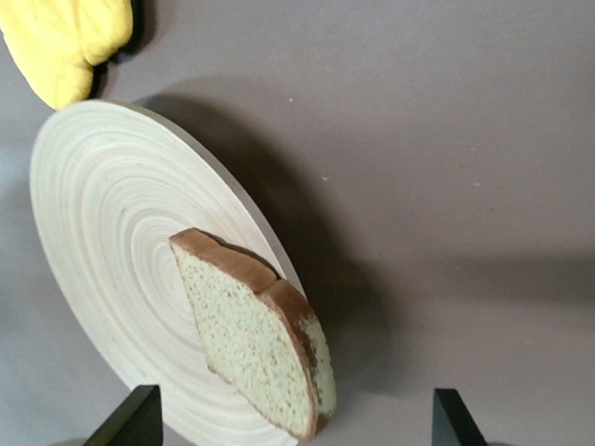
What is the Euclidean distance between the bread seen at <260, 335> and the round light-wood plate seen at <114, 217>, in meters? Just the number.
0.188
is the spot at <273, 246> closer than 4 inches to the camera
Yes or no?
No
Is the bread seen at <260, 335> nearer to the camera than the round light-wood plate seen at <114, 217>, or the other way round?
bread
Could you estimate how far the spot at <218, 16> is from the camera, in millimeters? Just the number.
266
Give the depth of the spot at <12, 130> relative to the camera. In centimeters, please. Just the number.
47.8
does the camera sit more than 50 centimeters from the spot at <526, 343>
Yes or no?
No
